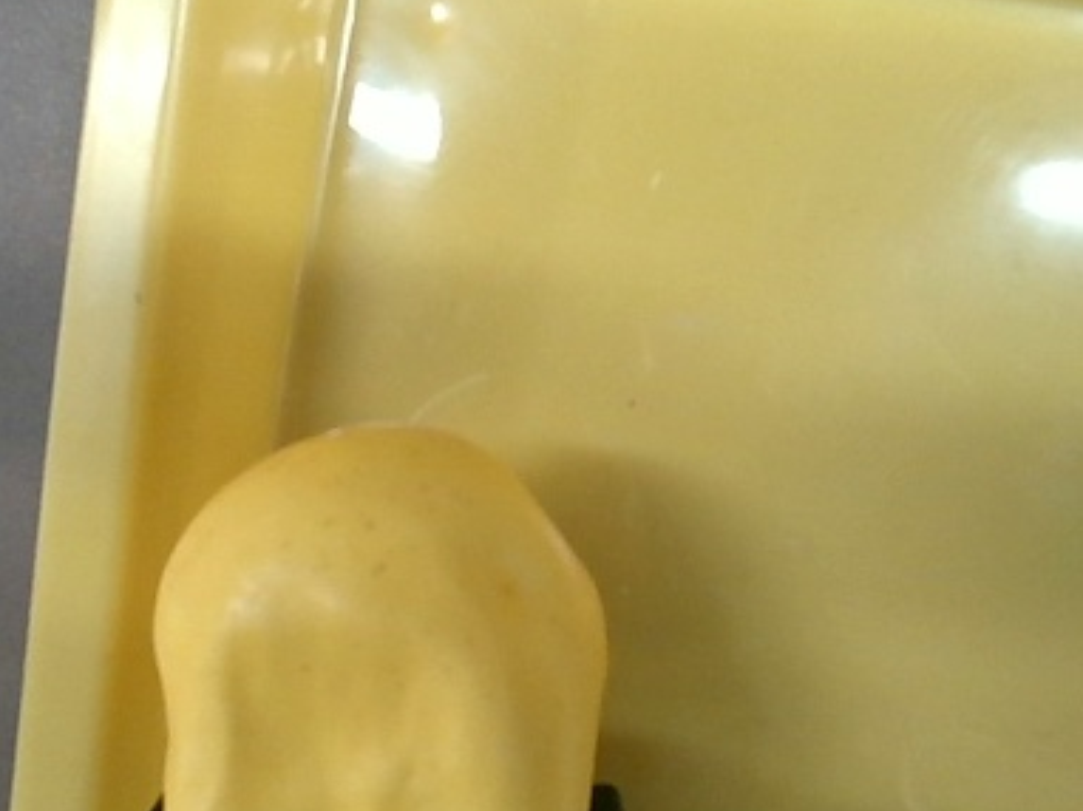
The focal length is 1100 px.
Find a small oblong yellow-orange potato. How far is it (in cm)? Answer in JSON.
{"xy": [384, 647], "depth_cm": 11.3}
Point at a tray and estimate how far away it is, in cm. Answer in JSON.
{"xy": [843, 171], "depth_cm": 15.4}
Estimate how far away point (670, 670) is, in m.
0.172
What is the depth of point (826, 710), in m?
0.167
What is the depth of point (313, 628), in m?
0.113
